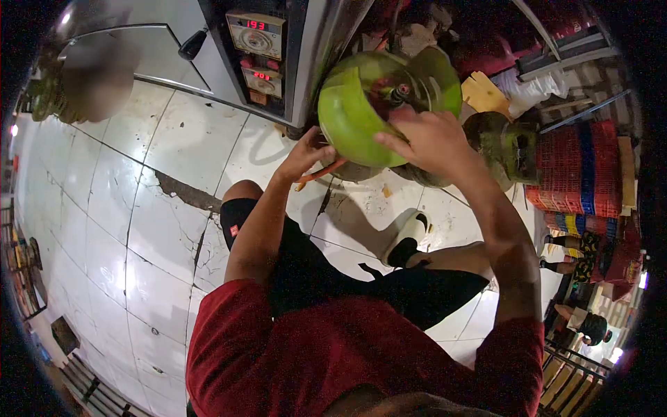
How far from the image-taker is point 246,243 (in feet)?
1.20

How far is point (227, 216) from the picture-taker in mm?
495

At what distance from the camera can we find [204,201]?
2.400 ft

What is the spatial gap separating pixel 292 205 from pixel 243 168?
0.761ft

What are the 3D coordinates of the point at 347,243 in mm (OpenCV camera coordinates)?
(78, 160, 855)

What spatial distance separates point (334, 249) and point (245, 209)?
0.41 meters

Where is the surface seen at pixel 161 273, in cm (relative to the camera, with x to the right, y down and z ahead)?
(-75.2, 31.8, 70.8)

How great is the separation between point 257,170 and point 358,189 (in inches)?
15.67

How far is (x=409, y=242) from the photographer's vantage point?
80.9 cm

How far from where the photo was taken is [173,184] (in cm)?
69.8

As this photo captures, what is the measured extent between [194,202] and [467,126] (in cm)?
99.4

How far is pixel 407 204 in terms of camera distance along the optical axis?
0.89 meters

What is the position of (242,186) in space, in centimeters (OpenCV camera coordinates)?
(-21.8, -4.2, 51.7)

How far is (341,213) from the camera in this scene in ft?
2.77

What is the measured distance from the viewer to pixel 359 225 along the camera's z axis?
0.86 metres

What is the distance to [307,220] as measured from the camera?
2.664 feet

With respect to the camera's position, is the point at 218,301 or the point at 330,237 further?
the point at 330,237

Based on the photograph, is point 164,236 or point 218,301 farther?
point 164,236

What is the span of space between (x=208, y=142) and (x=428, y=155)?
2.552ft

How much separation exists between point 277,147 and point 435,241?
2.685ft
